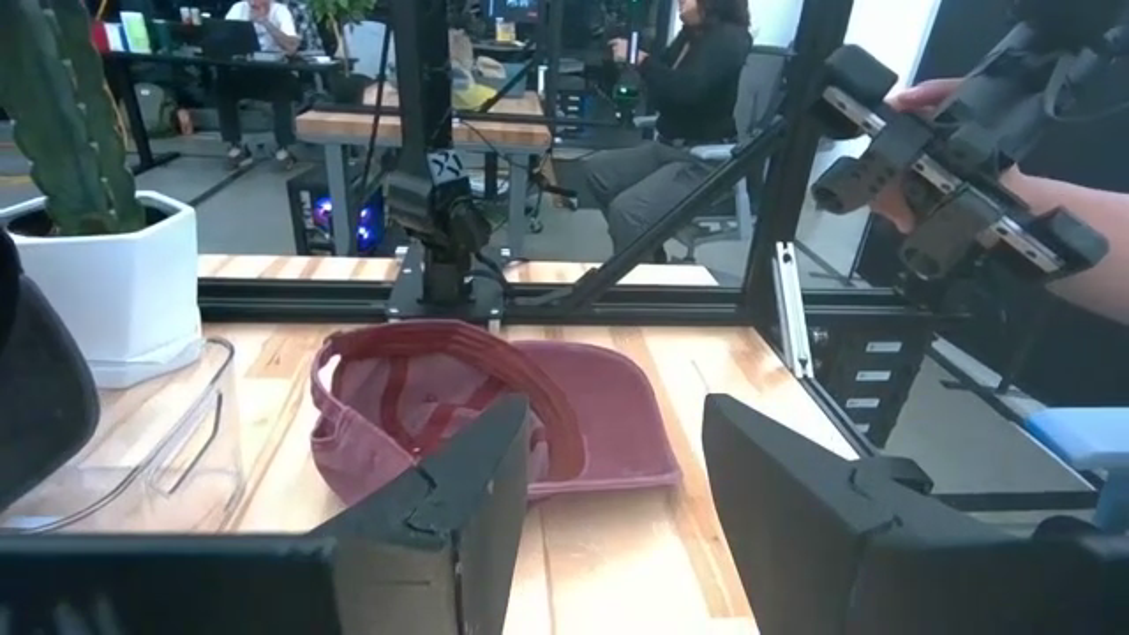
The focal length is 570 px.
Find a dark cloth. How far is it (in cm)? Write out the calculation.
Location: (692, 90)
Edges: (638, 70), (735, 88)
Span in pixels = √((735 − 638)² + (88 − 70)²) = 99 px
Real span ≈ 40.9 cm
Distance = focal length × real span / span in pixels = 570 × 40.9 / 99 = 235.5 cm
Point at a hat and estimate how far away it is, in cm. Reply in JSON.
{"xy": [426, 371], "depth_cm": 49.2}
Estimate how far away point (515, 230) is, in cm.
196.9
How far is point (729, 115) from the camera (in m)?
2.29
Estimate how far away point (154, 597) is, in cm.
3.6
